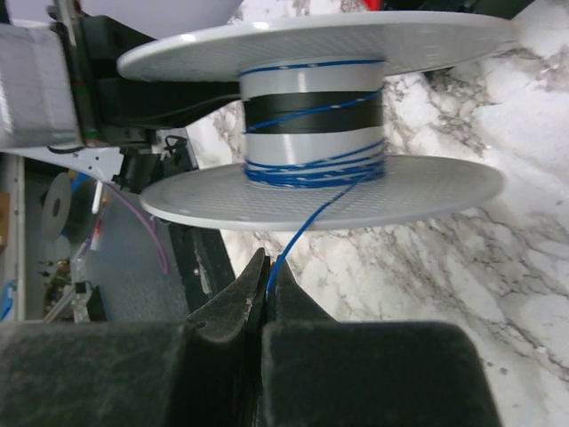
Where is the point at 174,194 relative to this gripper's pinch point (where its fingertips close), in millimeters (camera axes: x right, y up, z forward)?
(-55, 31, 39)

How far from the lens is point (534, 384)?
0.301 meters

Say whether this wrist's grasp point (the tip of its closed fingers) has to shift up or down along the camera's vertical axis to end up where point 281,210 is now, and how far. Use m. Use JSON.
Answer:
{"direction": "up", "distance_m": 0.022}

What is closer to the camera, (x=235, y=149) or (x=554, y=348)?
(x=554, y=348)

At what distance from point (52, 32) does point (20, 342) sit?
0.142m

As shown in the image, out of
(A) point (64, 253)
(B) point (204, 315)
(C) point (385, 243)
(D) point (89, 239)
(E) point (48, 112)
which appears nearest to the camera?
(B) point (204, 315)

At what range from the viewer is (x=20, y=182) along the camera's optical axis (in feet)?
7.655

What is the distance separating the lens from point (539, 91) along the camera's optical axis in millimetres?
336

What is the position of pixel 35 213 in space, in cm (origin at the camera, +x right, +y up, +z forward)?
(-170.1, 2.0, 232.4)

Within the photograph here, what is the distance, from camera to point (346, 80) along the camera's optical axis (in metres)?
0.163

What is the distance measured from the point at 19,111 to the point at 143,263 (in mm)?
674

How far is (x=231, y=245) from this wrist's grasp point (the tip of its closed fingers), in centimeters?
44.1

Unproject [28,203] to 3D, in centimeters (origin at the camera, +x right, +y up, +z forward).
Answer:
(-173.9, 8.6, 231.0)

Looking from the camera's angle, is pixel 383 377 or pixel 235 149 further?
pixel 235 149

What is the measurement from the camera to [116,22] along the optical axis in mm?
176

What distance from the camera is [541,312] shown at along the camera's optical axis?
306 millimetres

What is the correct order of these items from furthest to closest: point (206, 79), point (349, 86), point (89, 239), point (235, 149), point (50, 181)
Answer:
point (50, 181), point (89, 239), point (235, 149), point (206, 79), point (349, 86)

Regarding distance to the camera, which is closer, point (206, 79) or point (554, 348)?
point (206, 79)

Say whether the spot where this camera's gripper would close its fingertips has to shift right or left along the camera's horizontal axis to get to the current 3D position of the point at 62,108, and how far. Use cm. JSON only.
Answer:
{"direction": "left", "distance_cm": 8.0}

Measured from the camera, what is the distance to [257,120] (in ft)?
0.600

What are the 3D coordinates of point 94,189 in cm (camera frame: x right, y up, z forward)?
(-53.1, 7.4, 95.4)

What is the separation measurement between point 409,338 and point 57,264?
2.619m

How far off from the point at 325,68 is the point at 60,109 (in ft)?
0.364

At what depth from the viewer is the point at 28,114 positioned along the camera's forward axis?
0.125 metres

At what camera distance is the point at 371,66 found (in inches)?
6.62

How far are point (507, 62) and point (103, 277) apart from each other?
35.59 inches

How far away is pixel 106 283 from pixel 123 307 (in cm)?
11.0
